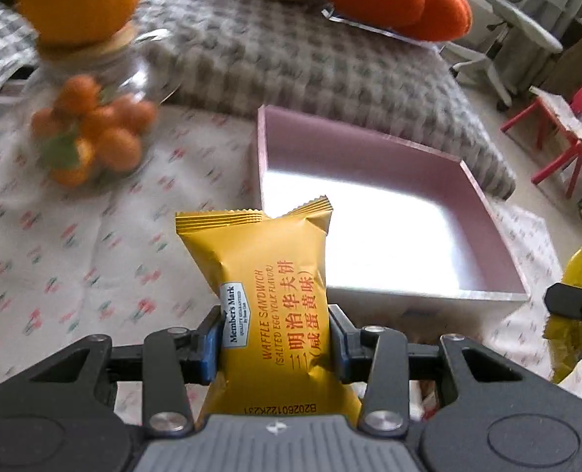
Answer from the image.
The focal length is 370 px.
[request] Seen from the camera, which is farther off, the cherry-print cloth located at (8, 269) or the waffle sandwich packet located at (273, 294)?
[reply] cherry-print cloth
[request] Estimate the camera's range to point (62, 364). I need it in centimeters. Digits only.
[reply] 7.5
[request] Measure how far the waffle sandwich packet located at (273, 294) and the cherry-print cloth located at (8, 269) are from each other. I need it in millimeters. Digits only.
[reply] 234
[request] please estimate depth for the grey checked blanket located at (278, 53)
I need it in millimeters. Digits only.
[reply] 370
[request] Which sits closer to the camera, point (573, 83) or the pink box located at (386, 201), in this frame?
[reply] pink box located at (386, 201)
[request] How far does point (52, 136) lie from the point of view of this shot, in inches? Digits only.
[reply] 9.7
